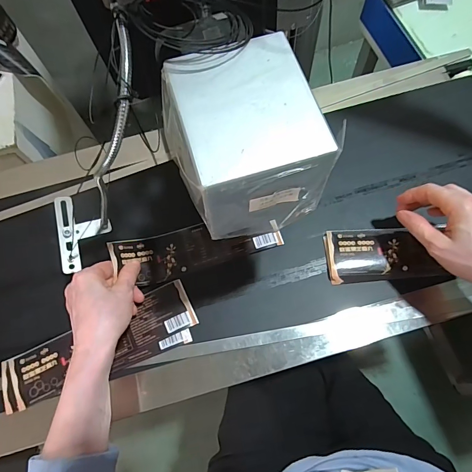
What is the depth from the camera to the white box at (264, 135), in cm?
28.0
